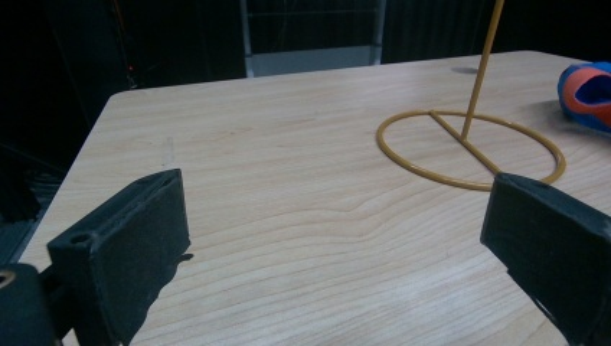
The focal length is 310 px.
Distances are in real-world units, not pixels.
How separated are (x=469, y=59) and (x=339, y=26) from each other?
1487 millimetres

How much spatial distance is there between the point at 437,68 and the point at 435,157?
1.104 ft

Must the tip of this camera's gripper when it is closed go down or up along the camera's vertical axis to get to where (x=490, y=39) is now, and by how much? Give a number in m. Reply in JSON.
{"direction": "up", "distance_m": 0.114}

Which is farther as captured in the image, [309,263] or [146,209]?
[309,263]

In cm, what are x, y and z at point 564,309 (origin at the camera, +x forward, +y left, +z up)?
(6.8, -5.7, -3.0)

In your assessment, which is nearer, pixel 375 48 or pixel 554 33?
pixel 554 33

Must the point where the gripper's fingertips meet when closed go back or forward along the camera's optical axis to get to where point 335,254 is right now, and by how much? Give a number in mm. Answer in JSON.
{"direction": "forward", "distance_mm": 66}

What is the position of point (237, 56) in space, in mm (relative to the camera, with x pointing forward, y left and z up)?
(1619, 348, 602)

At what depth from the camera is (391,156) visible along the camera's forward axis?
0.893 feet

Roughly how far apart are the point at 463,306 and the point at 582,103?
29.8 cm

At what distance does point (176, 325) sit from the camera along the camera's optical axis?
0.142 meters

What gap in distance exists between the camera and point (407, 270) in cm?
16.9

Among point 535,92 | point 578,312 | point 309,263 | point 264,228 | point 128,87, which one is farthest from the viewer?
point 128,87

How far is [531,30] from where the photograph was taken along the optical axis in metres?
1.334

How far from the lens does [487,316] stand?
0.145 m

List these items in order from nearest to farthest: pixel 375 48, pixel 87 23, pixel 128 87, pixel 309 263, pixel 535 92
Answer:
pixel 309 263 → pixel 535 92 → pixel 87 23 → pixel 128 87 → pixel 375 48

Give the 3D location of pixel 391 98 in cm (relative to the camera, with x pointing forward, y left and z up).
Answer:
(41.1, -11.5, 9.7)

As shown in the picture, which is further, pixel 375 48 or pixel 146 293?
pixel 375 48

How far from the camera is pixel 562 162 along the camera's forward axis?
257 millimetres

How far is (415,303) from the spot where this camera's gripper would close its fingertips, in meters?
0.081

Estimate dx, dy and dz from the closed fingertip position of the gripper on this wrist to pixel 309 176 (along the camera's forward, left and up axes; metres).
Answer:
(0.138, 0.007, 0.004)

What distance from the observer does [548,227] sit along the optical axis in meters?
0.072

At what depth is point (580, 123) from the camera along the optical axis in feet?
1.088

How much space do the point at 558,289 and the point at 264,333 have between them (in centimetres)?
11.2

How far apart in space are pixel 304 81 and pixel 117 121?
10.31 inches

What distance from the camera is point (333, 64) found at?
1.812 meters

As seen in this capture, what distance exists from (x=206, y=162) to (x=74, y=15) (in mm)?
1180
